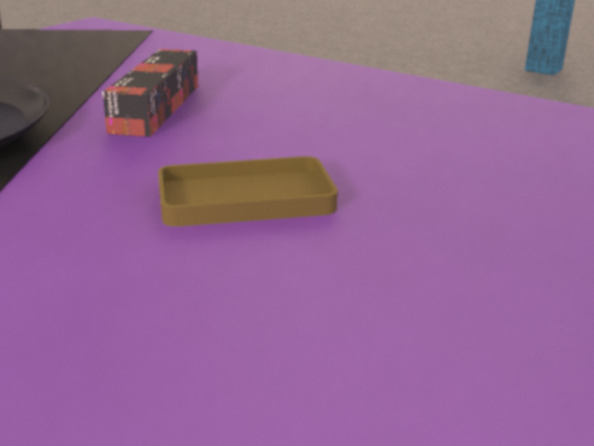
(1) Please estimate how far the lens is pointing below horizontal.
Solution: 28 deg
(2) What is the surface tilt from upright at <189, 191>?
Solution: 90 deg
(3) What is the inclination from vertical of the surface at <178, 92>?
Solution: 0 deg
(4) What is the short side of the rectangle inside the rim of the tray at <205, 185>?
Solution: 2in
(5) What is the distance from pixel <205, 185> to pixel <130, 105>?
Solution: 4in
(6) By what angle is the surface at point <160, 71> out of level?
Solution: 1 deg
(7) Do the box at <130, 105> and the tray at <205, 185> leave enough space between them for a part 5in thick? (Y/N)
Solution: N
